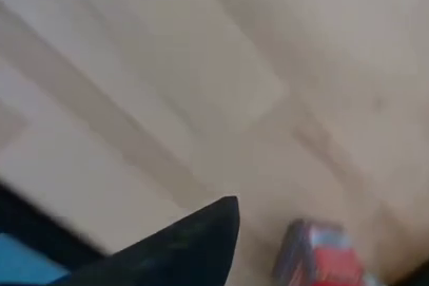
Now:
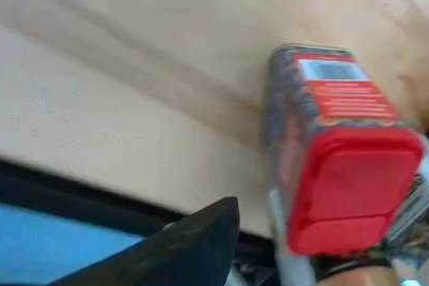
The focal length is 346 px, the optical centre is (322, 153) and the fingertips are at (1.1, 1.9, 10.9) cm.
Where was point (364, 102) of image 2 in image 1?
[344, 265]
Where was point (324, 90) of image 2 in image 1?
[322, 253]
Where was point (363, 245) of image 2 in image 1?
out of view
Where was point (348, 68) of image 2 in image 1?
[339, 237]
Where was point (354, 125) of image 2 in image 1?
[336, 280]
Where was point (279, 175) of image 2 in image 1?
out of view
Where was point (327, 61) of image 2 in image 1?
[327, 231]
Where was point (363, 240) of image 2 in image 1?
out of view
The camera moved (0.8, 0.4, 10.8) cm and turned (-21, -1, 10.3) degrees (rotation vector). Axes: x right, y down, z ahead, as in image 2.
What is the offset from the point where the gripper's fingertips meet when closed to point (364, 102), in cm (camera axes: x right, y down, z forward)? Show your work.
Same point in image 1: (344, 265)
Lens distortion: small
Without the rotation = (344, 265) rotated by (21, 1, -10.3) degrees = (357, 129)
Disparity in y = 129 - 102 = 27 px
Pixels from centre = 129 - 153 = -24 px
Depth = (focal length * move down - pixels from centre * move ahead) / disparity = (346 * 0.4 - (-24) * 10.8) / 27 = (138.4 - (-259.2)) / 27 = 397.6 / 27 = 14.7 cm
Right of the camera = (x - centre x) * depth / focal length = (364 - 322) * 14.7 / 346 = 1.8 cm
Down from the camera = (y - centre y) * depth / focal length = (102 - 153) * 14.7 / 346 = -2.2 cm
From the fingertips = (right, down, depth) - fingertips = (1.8, -2.2, 14.7) - (1.1, 1.9, 10.9) = (0.7, -4.1, 3.8) cm
Between the fingers? no
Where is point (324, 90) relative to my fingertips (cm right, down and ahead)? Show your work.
Same point in image 1: (322, 253)
Lens distortion: small
Without the rotation = (322, 253) rotated by (21, 1, -10.3) degrees = (334, 122)
Disparity in y = 122 - 90 = 32 px
Pixels from centre = 122 - 153 = -31 px
Depth = (focal length * move down - pixels from centre * move ahead) / disparity = (346 * 0.4 - (-31) * 10.8) / 32 = (138.4 - (-334.8)) / 32 = 473.2 / 32 = 14.8 cm
Right of the camera = (x - centre x) * depth / focal length = (324 - 322) * 14.8 / 346 = 0.1 cm
Down from the camera = (y - centre y) * depth / focal length = (90 - 153) * 14.8 / 346 = -2.7 cm
From the fingertips = (right, down, depth) - fingertips = (0.1, -2.7, 14.8) - (1.1, 1.9, 10.9) = (-1.0, -4.6, 3.9) cm
Between the fingers? no
